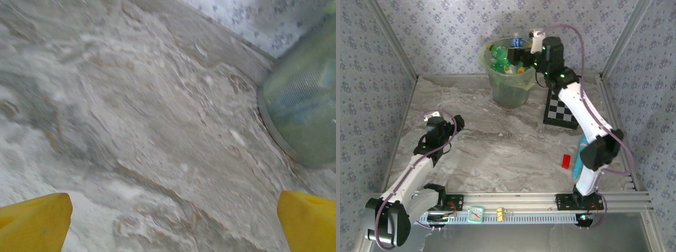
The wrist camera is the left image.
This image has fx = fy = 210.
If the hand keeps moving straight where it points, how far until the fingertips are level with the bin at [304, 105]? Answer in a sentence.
Along where the gripper points, the separation between its tips and the bin at [304, 105] is 22.1 centimetres.
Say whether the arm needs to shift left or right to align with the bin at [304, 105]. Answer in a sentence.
In the photo, the bin at [304, 105] is found to the right of the gripper.
